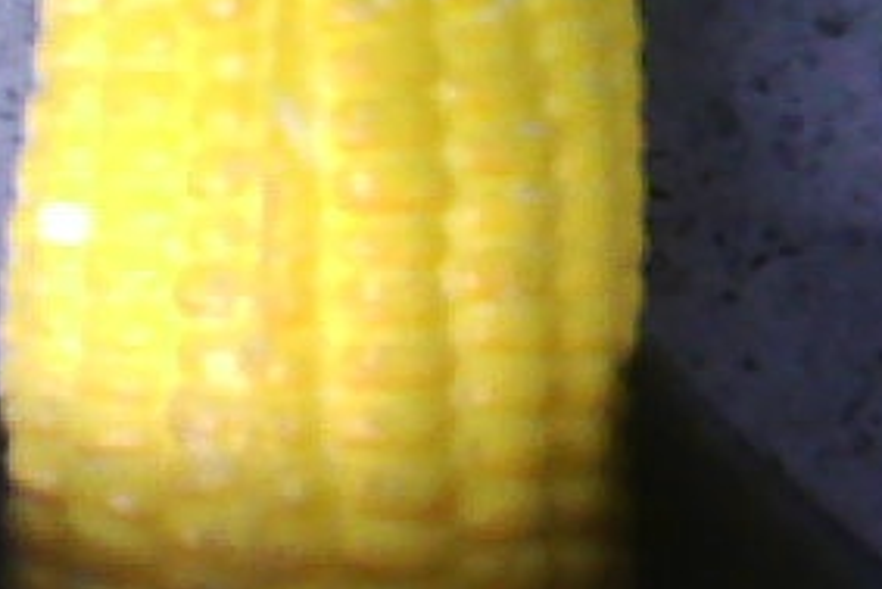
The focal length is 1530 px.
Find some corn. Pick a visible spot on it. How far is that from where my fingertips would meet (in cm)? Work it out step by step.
Where the fingertips would meet: pixel (335, 506), depth ~ 11.7 cm
Corn: pixel (322, 306), depth ~ 9.5 cm
Ahead = object depth - fingertip depth = 9.5 - 11.7 = -2.2 cm
Right of the fingertips ~ -0.1 cm
Down from the fingertips ~ -1.8 cm
Distance = sqrt(ahead**2 + right**2 + down**2) = sqrt((-2.2)**2 + (-0.1)**2 + (-1.8)**2) = 2.8 cm
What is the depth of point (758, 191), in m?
0.146
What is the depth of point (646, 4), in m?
0.148
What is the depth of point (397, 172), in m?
0.096
